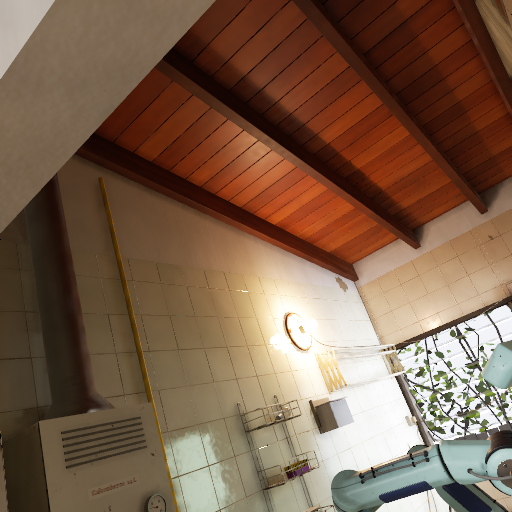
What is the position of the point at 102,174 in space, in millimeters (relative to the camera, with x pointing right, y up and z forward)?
(-679, 361, 2012)

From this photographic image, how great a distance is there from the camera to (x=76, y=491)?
106.7 centimetres

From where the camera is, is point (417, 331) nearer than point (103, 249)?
No

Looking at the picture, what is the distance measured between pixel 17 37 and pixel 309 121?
1826 millimetres

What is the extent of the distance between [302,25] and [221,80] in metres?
0.394

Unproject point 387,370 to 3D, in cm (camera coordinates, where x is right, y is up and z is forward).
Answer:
(95.7, -83.3, 330.9)

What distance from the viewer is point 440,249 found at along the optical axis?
3276mm

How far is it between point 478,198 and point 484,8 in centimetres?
158.0

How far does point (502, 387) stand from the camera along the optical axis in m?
1.157

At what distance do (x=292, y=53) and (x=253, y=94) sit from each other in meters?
0.246

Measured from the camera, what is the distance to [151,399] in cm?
157.7

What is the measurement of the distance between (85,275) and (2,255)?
0.956 ft

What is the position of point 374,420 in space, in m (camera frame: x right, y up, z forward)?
(0.728, -1.011, 2.795)

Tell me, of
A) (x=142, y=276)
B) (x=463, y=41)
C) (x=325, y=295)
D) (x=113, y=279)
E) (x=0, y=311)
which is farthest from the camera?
(x=325, y=295)

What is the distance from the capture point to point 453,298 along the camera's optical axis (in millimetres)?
3182

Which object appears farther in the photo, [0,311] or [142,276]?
[142,276]

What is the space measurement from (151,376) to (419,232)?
7.949 feet

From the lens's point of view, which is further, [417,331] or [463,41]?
[417,331]

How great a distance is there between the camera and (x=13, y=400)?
1.273 metres

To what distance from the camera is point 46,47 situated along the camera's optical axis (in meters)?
0.547

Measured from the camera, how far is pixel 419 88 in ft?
7.245

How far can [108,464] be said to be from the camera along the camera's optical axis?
1.157 meters

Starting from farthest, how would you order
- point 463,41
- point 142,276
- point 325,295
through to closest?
point 325,295 → point 463,41 → point 142,276
